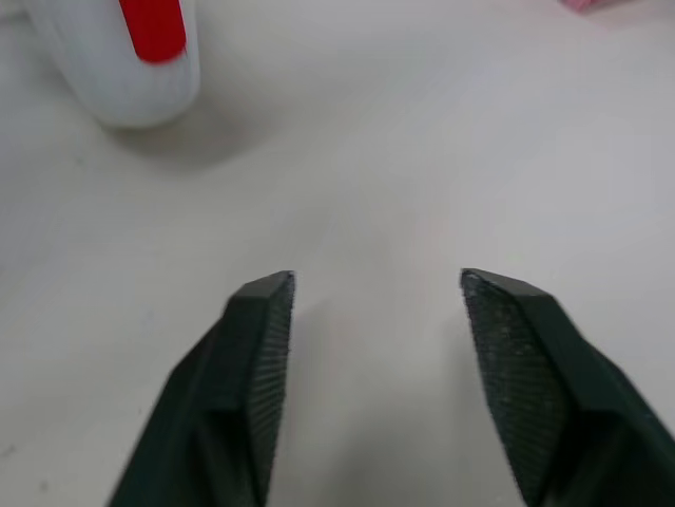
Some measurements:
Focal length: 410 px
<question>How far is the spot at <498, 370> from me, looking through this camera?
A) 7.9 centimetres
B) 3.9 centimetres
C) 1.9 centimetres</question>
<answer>A) 7.9 centimetres</answer>
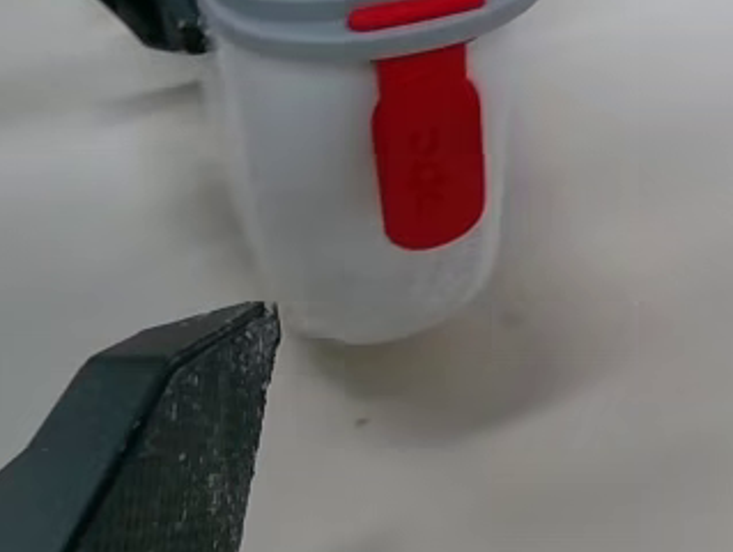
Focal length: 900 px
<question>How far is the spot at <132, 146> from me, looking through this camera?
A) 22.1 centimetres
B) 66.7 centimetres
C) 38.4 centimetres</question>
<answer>A) 22.1 centimetres</answer>
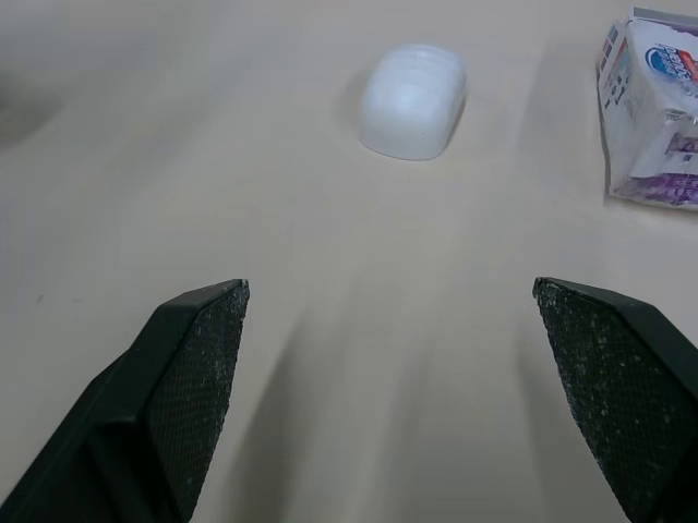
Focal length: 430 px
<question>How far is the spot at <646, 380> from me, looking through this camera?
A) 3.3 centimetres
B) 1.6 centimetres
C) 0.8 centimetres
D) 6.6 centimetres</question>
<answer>D) 6.6 centimetres</answer>
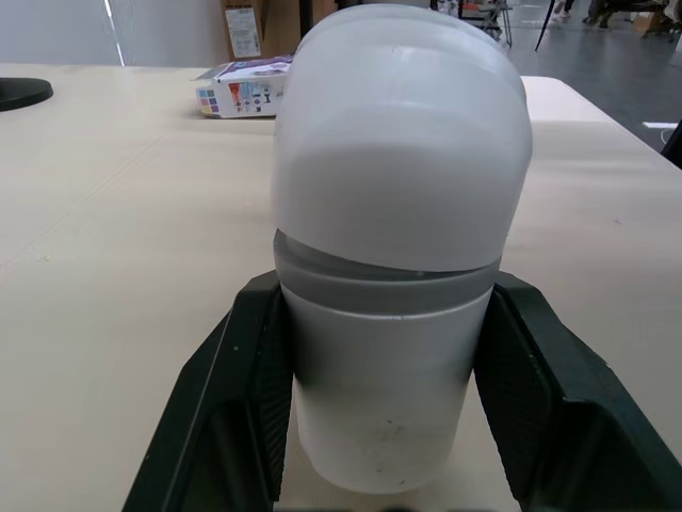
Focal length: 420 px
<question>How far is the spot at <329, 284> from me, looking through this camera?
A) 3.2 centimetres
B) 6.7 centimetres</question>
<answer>B) 6.7 centimetres</answer>
